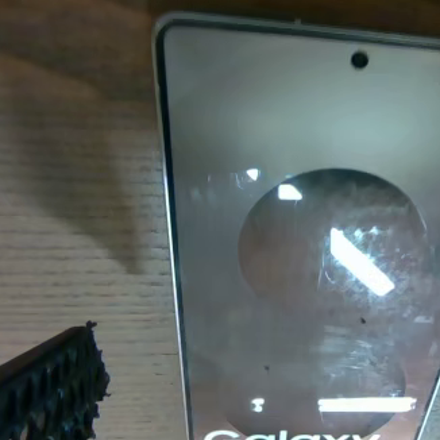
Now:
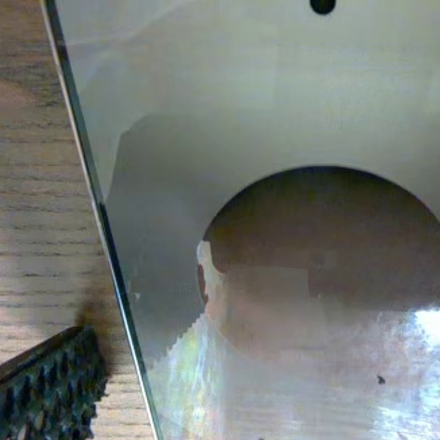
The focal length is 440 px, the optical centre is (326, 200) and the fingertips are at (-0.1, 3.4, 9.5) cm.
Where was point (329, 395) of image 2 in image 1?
[323, 332]
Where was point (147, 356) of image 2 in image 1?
[187, 300]
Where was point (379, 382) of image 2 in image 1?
[361, 322]
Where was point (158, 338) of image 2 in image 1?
[201, 287]
